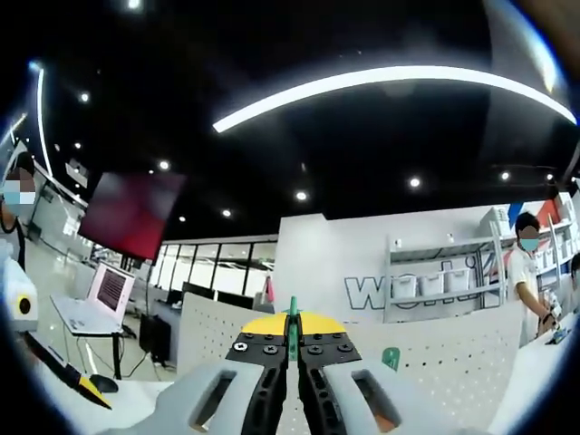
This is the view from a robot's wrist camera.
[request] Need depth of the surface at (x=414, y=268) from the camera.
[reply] 2.20 metres.
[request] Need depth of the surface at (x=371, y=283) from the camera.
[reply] 2.39 metres.
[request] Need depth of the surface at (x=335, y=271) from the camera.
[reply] 2.66 metres.
